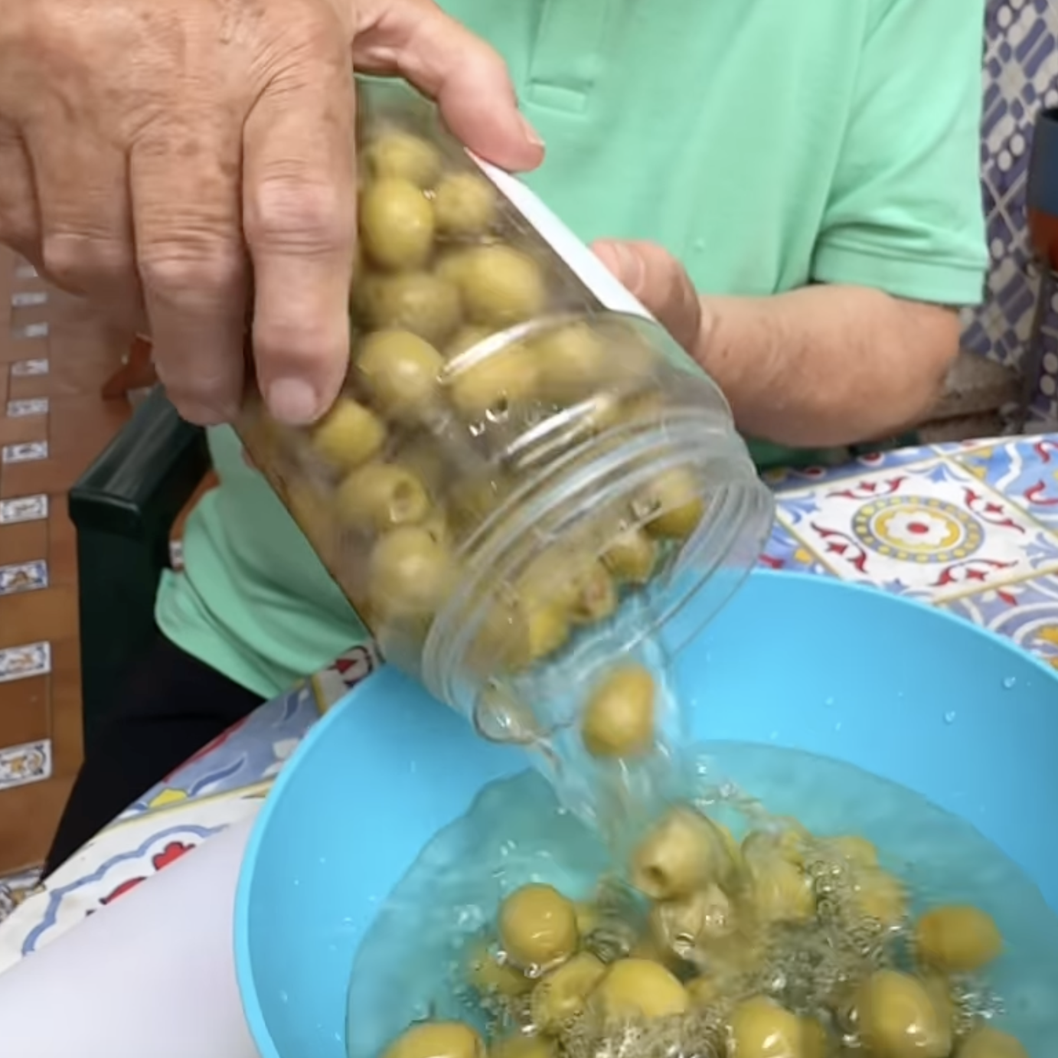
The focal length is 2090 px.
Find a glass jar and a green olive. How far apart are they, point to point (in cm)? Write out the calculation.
Glass jar: pixel (508, 448), depth ≈ 55.2 cm
Green olive: pixel (412, 305), depth ≈ 56.3 cm
Difference across the image ≈ 4.7 cm
Depth difference = 56.3 − 55.2 = 1.1 cm
Straight-line distance = √(difference across the image² + depth difference²) = √(4.7² + 1.1²) = 4.8 cm
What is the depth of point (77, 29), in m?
0.57
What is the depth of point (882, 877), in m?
0.61
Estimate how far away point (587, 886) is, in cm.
61.4
